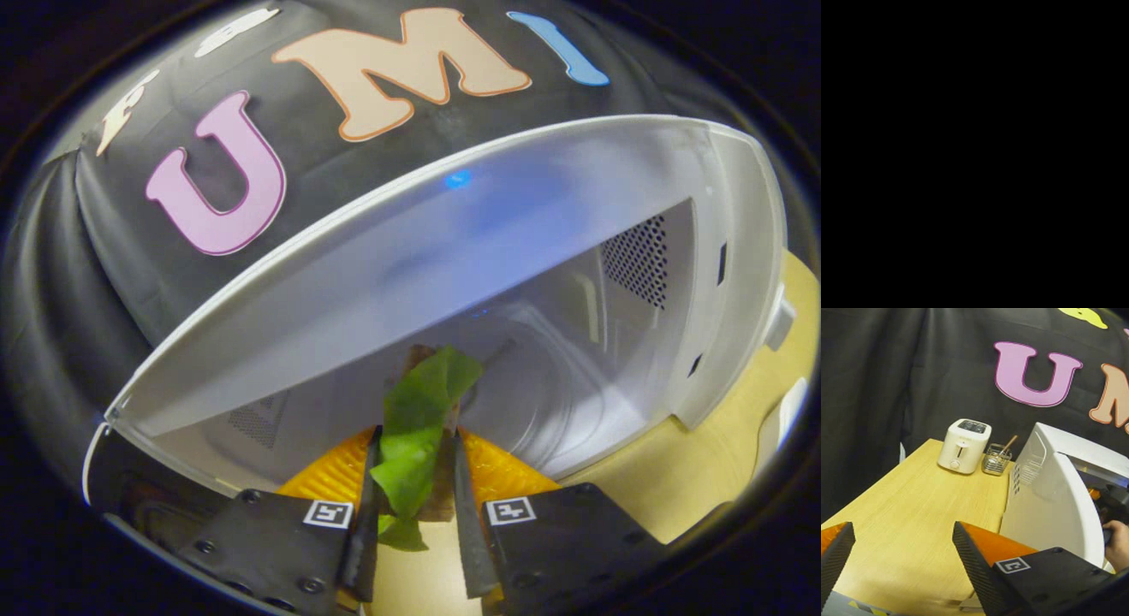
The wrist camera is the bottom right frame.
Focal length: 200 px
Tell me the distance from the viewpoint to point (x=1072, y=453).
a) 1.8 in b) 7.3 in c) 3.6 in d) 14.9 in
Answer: d) 14.9 in
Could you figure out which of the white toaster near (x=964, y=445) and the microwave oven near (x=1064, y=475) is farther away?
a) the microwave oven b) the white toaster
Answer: b) the white toaster
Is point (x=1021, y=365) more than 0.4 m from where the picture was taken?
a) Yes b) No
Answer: a) Yes
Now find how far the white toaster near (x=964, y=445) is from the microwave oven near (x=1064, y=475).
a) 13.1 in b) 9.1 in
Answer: a) 13.1 in
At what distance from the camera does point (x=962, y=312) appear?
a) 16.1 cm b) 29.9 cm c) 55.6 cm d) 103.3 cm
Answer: c) 55.6 cm
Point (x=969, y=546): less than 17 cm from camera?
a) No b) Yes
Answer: b) Yes
